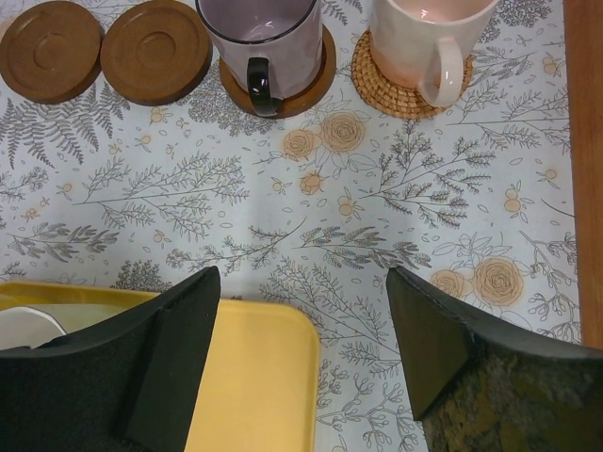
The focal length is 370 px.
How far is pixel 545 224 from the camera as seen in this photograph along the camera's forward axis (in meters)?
0.30

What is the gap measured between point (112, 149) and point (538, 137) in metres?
0.39

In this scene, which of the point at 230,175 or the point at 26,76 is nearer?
the point at 230,175

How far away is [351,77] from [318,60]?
4.1 centimetres

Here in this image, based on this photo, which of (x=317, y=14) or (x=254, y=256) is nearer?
(x=317, y=14)

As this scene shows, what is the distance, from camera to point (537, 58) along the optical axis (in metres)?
0.33

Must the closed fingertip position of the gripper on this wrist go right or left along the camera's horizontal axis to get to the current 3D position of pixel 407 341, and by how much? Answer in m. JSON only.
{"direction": "right", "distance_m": 0.035}

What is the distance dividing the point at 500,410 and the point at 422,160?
28.0cm

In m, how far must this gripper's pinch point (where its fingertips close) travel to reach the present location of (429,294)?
0.06

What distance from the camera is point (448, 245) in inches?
12.02

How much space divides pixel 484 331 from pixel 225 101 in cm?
32.5

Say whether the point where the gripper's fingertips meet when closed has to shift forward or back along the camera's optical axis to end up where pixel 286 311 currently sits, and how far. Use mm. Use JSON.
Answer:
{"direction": "forward", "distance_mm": 152}

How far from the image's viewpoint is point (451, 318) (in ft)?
0.29

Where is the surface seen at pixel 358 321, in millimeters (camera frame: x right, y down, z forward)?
(44, 75, 302)

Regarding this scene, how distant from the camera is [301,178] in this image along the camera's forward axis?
32.8 centimetres

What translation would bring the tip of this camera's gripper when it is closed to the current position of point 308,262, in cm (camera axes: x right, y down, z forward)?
(0.4, 0.9, 16.5)

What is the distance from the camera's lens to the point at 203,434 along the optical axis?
296 mm

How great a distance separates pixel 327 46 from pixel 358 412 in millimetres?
317

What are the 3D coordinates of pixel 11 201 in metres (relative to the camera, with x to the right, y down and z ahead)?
(-0.283, -0.028, 0.352)

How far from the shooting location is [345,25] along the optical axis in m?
0.35

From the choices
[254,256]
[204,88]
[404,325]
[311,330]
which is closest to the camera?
[404,325]

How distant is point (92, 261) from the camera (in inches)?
13.14

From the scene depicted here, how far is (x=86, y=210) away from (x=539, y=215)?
0.40 m

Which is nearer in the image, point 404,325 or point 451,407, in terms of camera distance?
point 451,407

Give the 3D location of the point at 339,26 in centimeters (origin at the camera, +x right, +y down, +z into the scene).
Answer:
(3.3, -19.4, 35.0)

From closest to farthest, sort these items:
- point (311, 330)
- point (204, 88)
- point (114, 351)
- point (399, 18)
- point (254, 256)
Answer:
1. point (114, 351)
2. point (399, 18)
3. point (311, 330)
4. point (254, 256)
5. point (204, 88)

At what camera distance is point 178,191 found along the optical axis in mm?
337
